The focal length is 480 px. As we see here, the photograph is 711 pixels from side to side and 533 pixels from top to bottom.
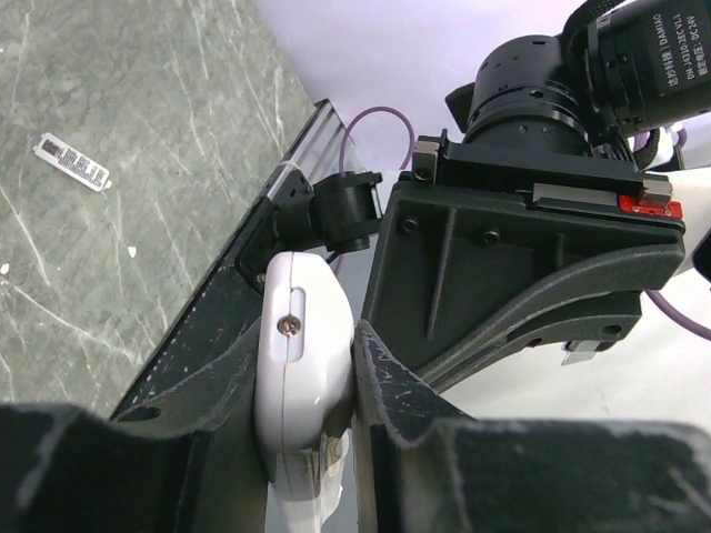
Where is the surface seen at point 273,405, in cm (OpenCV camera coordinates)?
(-1.6, 2.7, 9.4)

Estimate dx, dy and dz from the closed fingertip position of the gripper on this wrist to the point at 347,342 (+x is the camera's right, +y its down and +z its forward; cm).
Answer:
(1.0, -0.2, -4.2)

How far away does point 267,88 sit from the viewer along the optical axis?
0.655 metres

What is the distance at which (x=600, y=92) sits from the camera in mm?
214

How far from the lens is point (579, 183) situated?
6.81 inches

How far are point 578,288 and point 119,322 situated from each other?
0.365 m

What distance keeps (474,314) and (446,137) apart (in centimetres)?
6.6

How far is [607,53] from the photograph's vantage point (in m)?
0.206

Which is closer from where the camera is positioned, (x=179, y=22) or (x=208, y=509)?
(x=208, y=509)

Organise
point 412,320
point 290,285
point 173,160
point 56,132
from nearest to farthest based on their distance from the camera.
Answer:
point 290,285 → point 412,320 → point 56,132 → point 173,160

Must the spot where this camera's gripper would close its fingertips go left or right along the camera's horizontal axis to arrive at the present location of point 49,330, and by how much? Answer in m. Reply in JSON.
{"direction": "left", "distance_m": 0.219}

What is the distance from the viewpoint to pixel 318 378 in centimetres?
9.7

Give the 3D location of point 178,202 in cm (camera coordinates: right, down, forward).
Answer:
(-18.0, -6.5, 48.1)

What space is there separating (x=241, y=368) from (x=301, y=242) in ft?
1.574

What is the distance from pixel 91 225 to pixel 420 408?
39.5 cm

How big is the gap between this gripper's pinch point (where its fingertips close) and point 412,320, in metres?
0.036

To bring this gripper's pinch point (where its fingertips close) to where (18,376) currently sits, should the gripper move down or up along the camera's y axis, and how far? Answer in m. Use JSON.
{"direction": "down", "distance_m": 0.059}

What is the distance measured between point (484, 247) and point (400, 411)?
0.367 feet

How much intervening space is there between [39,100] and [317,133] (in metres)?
0.419

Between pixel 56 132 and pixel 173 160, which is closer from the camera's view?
pixel 56 132

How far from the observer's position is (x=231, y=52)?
0.602 meters

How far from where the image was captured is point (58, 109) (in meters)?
0.388

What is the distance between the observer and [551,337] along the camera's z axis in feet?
0.628

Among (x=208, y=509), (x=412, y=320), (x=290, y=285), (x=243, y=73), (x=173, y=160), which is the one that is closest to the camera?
(x=208, y=509)

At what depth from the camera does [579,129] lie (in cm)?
20.3

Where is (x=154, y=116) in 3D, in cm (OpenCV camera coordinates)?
(-20.3, -15.2, 47.6)
